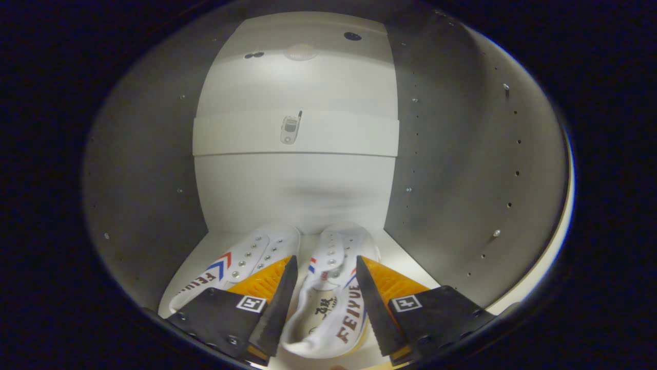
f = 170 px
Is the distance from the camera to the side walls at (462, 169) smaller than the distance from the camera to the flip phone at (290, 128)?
Yes
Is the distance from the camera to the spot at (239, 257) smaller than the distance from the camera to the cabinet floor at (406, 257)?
Yes
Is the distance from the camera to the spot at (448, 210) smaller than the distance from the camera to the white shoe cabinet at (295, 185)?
Yes
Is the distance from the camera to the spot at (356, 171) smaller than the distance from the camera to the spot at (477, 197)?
No
